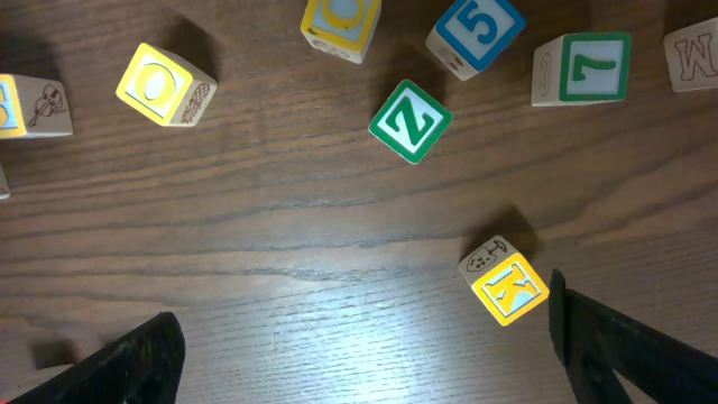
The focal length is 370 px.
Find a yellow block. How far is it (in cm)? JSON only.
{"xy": [509, 290], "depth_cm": 18.5}
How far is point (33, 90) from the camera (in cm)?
18.7
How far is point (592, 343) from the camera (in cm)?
7.9
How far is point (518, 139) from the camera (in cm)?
20.2
